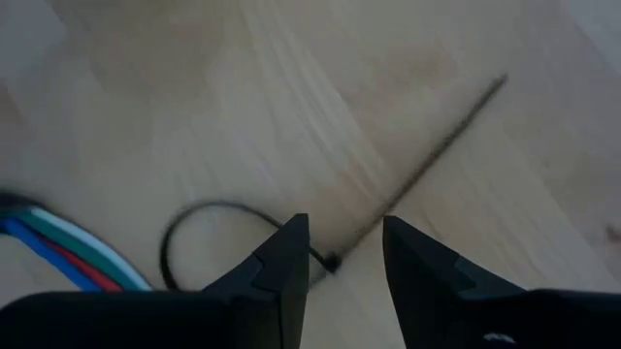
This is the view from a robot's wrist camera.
Operator: Give a pixel on the ziptie, and its distance along the optical axis in m.
Robot: [449, 141], 0.13m
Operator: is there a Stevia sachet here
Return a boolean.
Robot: False
